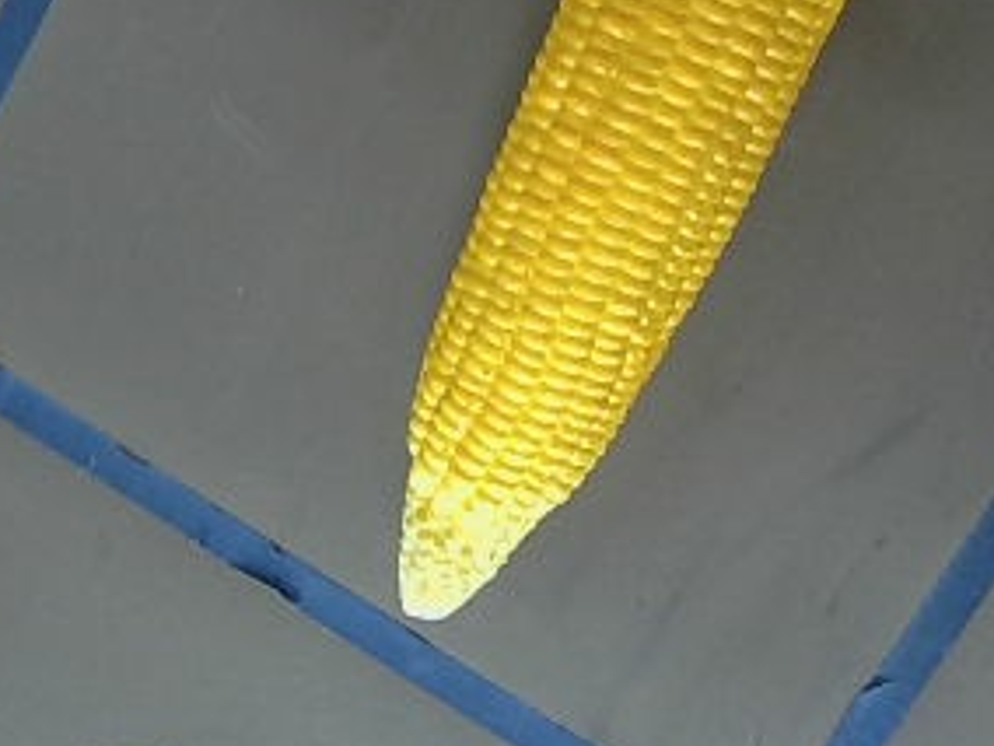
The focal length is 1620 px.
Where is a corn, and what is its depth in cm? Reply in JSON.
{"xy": [638, 166], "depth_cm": 29.7}
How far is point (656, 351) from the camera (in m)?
0.32
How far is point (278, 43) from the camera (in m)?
0.35
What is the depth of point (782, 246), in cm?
34.1
